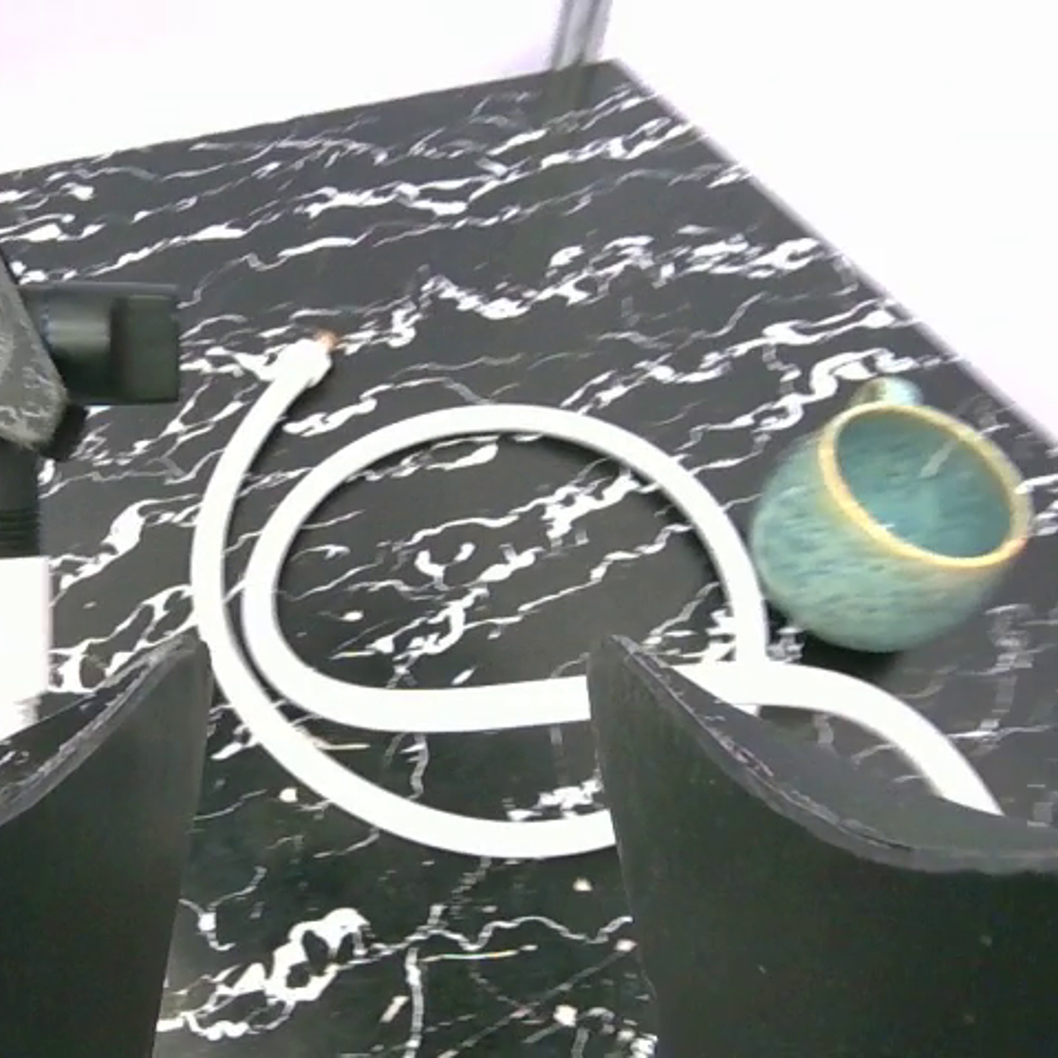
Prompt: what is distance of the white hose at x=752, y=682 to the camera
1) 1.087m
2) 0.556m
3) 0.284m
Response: 3)

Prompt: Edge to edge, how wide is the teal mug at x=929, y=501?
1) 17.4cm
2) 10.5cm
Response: 2)

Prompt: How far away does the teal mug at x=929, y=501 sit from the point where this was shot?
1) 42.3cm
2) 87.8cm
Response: 1)

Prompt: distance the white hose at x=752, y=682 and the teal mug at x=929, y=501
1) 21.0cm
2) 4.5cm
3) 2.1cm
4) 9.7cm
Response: 1)

